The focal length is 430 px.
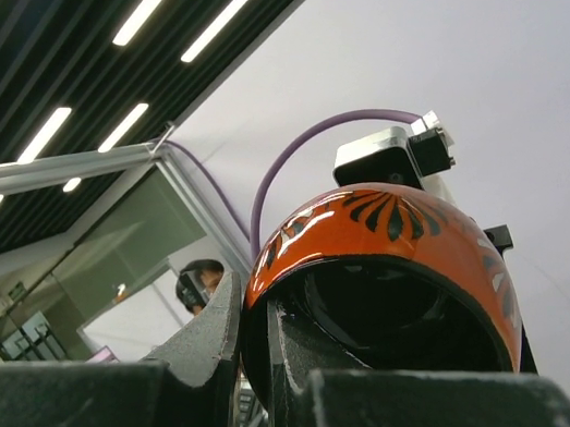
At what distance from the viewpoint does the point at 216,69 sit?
330.5cm

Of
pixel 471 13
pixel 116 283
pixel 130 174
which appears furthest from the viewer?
pixel 116 283

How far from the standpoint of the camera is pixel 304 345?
8.4 centimetres

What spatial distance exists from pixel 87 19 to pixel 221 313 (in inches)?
93.27

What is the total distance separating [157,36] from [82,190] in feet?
6.093

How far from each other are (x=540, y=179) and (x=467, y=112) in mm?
144

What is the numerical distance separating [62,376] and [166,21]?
2.748 meters

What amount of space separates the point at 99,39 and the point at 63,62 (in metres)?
0.222

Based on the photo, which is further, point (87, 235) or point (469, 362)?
point (87, 235)

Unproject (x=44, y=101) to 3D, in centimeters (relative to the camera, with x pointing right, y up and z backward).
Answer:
(-134.2, 62.2, -232.1)

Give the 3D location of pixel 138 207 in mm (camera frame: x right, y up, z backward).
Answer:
(-1372, 55, -3956)

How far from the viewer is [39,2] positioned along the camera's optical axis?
70.19 inches

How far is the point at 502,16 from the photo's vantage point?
0.605 metres

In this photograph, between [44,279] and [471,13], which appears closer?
[471,13]

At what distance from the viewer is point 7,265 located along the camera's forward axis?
3825 millimetres

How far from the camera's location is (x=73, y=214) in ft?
13.416

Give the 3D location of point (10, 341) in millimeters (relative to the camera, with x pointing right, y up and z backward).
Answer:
(-2950, -1375, -4399)

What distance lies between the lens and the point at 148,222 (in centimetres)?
395.1

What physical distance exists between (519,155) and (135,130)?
3.166 metres

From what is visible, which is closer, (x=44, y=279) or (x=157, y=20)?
(x=157, y=20)

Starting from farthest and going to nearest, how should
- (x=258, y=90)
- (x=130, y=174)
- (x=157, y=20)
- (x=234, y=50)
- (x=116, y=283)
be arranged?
1. (x=116, y=283)
2. (x=130, y=174)
3. (x=234, y=50)
4. (x=157, y=20)
5. (x=258, y=90)

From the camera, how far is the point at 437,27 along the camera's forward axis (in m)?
0.636

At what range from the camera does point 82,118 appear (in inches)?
108.15
